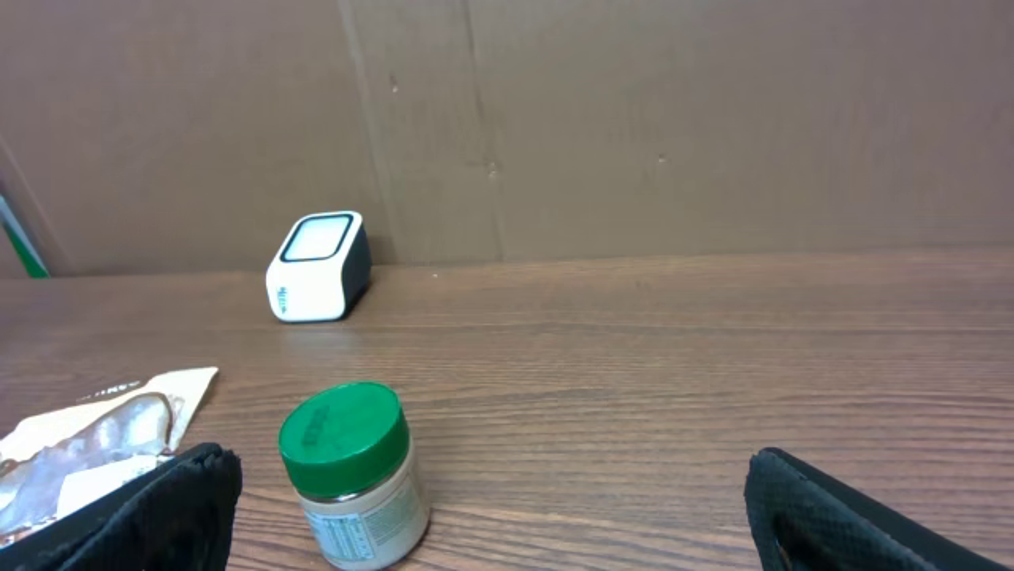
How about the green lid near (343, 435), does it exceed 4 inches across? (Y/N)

N.

